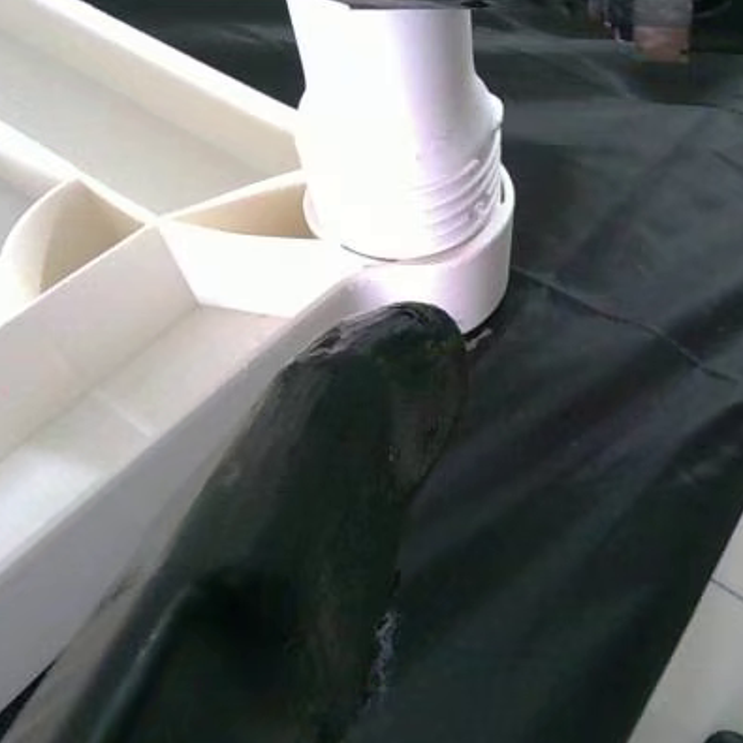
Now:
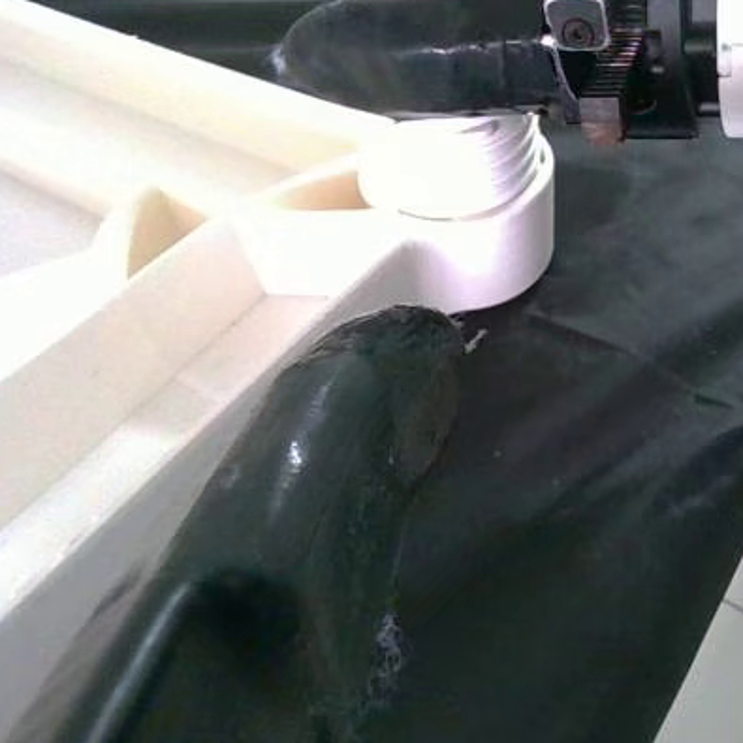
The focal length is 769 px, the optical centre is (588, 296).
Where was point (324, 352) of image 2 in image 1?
on the gripper
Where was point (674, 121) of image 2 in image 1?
moved
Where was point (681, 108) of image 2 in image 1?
moved
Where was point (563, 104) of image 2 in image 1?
moved
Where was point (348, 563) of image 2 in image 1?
on the gripper
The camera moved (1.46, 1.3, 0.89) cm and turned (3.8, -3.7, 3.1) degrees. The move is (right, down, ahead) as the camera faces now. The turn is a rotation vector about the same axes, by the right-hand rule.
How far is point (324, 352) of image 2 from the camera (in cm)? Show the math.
Match in image 1: it moves with the camera, so can't triangulate
Depth by eye ≈ 8.0 cm
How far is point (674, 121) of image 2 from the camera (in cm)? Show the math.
Match in image 1: it moved, so can't triangulate
Depth by eye ≈ 15.8 cm
